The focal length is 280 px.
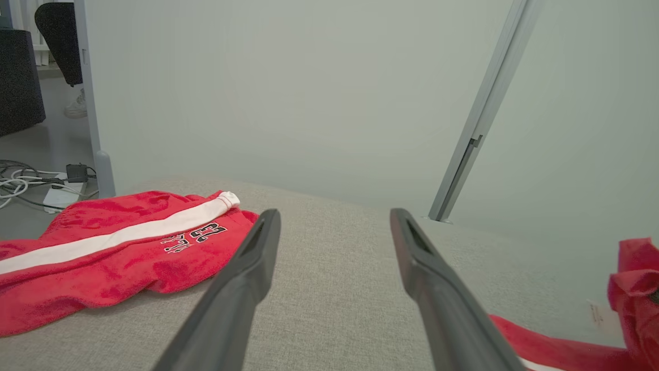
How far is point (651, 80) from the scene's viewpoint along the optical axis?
0.611m

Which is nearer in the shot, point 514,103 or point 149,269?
point 149,269

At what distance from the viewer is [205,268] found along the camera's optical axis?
26.9cm

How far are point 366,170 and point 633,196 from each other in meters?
0.771

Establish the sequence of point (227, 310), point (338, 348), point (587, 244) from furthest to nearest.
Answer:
point (587, 244) → point (338, 348) → point (227, 310)

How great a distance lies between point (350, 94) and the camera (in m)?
0.691

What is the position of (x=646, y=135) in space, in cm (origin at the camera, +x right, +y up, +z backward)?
(83.4, 13.1, -66.4)

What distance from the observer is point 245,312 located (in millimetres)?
74

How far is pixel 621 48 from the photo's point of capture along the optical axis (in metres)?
0.595

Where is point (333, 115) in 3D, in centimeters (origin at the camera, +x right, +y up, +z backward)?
(1.0, 17.9, -71.5)

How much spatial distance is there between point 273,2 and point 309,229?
1.736ft

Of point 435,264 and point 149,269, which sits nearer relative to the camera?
point 435,264

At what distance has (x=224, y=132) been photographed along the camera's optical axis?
2.452ft

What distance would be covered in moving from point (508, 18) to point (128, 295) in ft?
2.728

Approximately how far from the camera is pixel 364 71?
26.28 inches

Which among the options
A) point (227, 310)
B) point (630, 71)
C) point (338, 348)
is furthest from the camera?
point (630, 71)

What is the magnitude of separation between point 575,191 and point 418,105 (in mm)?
523

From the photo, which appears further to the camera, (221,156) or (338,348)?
(221,156)

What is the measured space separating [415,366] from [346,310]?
0.076 metres

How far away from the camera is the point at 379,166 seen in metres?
0.765

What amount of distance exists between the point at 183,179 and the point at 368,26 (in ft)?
1.675

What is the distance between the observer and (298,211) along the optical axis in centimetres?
43.9

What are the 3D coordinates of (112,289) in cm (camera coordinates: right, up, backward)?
(-18.3, -8.8, -24.0)
